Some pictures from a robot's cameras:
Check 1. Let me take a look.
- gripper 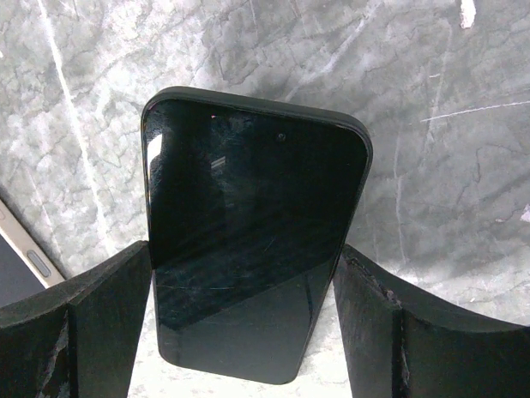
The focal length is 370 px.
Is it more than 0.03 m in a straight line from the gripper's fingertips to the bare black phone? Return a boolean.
true
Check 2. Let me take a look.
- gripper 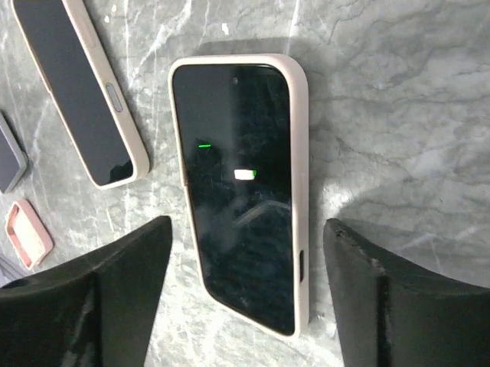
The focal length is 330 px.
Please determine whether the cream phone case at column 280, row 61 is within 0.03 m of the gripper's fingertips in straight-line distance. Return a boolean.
false
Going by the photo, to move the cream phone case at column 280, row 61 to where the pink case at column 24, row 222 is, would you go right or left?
left
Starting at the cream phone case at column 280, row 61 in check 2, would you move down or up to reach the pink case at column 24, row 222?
down
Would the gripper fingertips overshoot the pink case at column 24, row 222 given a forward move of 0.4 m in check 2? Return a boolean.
true
